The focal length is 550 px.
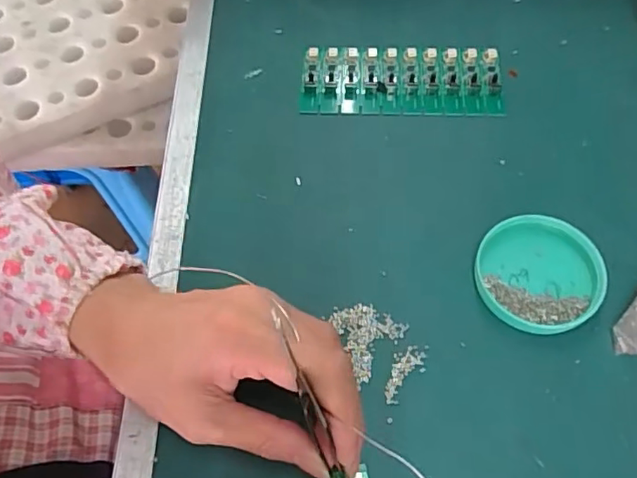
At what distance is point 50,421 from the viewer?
39.7 cm

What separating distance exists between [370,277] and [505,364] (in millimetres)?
86

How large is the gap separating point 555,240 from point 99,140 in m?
0.521

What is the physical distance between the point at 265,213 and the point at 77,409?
0.219 m

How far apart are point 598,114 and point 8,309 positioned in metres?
0.369

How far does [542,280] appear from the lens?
1.014 feet

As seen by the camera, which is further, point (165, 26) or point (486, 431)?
point (165, 26)

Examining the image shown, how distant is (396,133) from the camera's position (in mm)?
367

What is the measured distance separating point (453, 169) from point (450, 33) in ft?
0.389

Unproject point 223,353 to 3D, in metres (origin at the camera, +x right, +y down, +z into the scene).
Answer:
(-0.038, 0.046, 0.223)

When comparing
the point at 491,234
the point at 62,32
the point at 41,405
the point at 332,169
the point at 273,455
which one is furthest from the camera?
the point at 62,32

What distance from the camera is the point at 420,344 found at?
0.296 metres

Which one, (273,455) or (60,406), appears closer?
(273,455)

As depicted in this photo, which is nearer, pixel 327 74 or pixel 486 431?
pixel 486 431

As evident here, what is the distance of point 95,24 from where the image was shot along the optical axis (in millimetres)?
679

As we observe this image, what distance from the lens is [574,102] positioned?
36.8 centimetres

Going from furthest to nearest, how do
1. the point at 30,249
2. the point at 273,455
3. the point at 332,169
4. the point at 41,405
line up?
the point at 41,405, the point at 332,169, the point at 30,249, the point at 273,455

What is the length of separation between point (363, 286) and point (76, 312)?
0.493 ft

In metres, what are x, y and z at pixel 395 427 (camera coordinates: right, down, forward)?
(0.039, 0.095, 0.277)

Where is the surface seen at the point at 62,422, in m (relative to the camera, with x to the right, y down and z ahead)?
(-0.185, 0.132, 0.399)

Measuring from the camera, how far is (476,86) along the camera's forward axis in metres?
0.379

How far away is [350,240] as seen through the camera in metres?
0.331

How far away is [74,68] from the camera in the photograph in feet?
2.116
